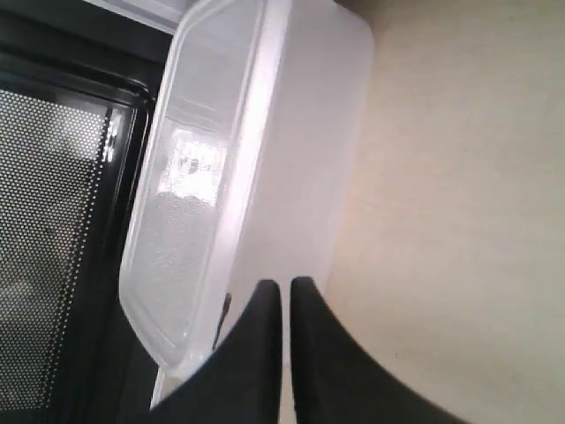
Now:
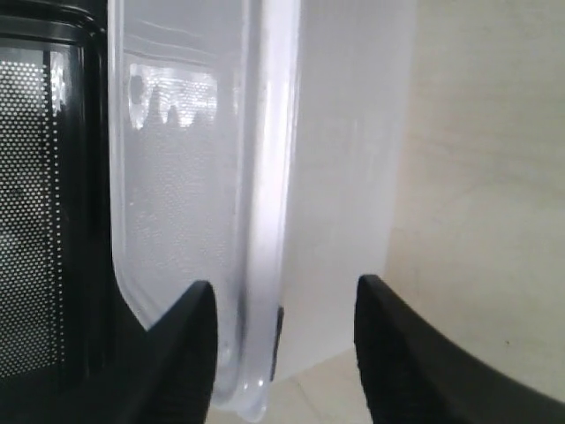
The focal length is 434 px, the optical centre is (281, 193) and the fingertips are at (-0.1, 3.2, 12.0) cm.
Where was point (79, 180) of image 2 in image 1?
[105, 223]
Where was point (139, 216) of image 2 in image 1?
[147, 235]
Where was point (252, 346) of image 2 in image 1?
[200, 321]
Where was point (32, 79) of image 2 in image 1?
[94, 126]
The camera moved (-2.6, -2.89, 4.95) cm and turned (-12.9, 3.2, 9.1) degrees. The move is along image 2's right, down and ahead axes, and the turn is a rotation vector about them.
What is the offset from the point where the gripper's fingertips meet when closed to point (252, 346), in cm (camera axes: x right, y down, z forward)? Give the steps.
Match in image 1: (200, 321)
Lens distortion: small
Without the rotation = (200, 321) rotated by (12.9, -3.2, -9.1) degrees = (192, 234)
Parallax in y = 234 - 346 = -112 px
Pixels from centre = 234 - 193 = 41 px
Depth = (focal length · move down - pixels from centre · move ahead) / parallax = (434 · (-2.89) - 41 · 4.95) / (-112) = (-1254.26 - 202.95) / (-112) = -1457.21 / (-112) = 13.0 cm
Right of the camera = (x - centre x) · depth / focal length = (252 - 281) · 13.0 / 434 = -0.9 cm
Down from the camera = (y - centre y) · depth / focal length = (346 - 193) · 13.0 / 434 = 4.6 cm
Offset = (right, down, depth) - fingertips = (-0.9, 4.6, 13.0) - (-0.1, 3.2, 12.0) = (-0.8, 1.4, 1.0) cm
Would closing now pinch that exact spot? maybe
